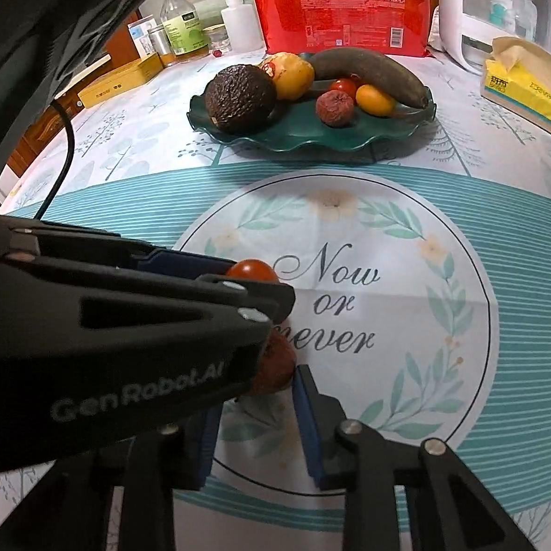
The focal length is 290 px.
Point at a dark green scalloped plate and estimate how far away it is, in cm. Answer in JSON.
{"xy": [294, 127], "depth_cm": 21.3}
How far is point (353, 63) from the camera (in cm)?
17.7
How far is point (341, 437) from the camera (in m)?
0.073
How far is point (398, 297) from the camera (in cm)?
13.6
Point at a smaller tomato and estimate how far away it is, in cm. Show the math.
Location: (247, 268)
Endpoints: (232, 266), (275, 272)
Span in pixels = √((275 - 232)² + (272 - 266)²) = 43 px
True span ≈ 2.1 cm
Depth = focal length × true span / span in pixels = 290 × 2.1 / 43 = 14.2 cm
